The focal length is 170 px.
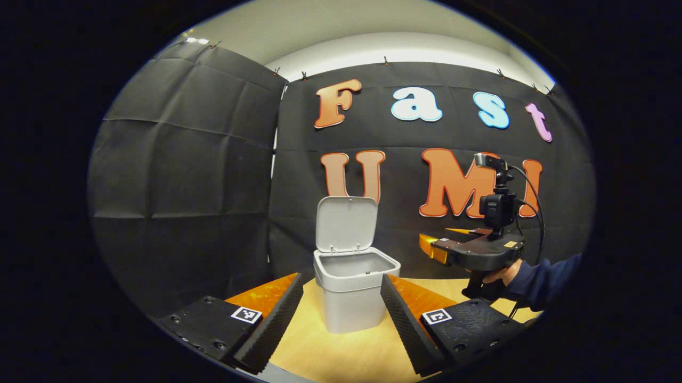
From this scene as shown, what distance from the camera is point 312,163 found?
938 mm

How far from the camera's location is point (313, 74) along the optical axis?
1.00 meters

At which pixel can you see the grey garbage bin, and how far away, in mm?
(354, 305), 375 mm

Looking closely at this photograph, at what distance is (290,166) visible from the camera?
3.134ft

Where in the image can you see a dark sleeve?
(549, 279)

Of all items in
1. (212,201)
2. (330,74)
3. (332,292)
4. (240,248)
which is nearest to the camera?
(332,292)

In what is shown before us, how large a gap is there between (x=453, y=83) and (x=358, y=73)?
22.90 inches

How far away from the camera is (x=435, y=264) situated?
2.344 ft

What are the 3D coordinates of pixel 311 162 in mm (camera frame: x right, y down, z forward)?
(-167, -208, 939)

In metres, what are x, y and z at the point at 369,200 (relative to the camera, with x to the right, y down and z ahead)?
(0.100, 0.022, 0.588)

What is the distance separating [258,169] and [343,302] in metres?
0.85

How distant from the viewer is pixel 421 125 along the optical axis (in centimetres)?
67.9

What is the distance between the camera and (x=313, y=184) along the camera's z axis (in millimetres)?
940

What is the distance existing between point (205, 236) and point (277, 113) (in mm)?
958

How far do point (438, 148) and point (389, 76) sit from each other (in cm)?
57.2

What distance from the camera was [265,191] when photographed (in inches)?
36.81

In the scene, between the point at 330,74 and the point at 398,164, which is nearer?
the point at 398,164

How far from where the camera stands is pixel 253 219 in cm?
84.9

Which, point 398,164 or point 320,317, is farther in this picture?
point 398,164

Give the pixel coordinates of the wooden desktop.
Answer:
(351, 356)
